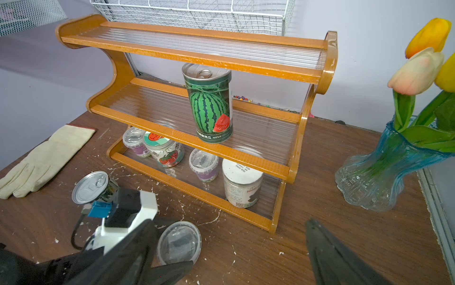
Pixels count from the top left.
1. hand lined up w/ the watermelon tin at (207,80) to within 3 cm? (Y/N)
N
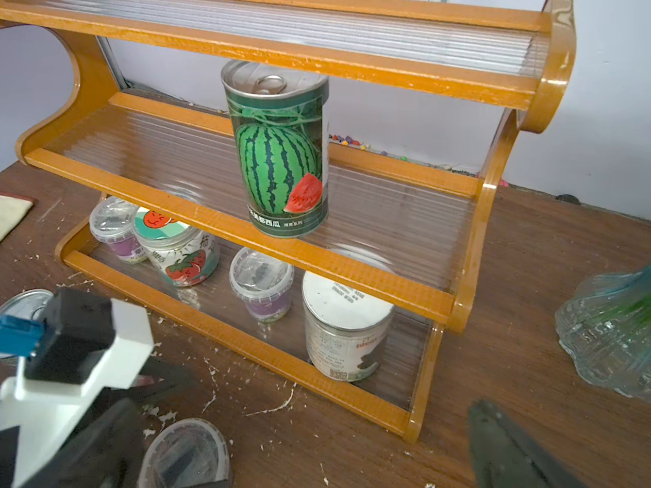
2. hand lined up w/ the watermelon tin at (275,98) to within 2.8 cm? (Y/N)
N
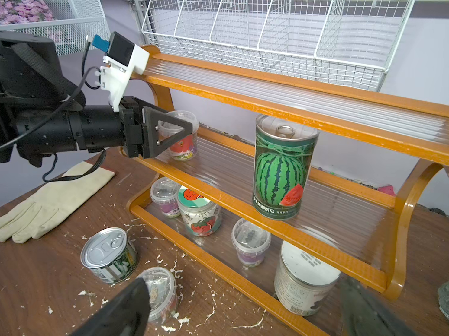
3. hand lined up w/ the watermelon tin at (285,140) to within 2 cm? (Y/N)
N
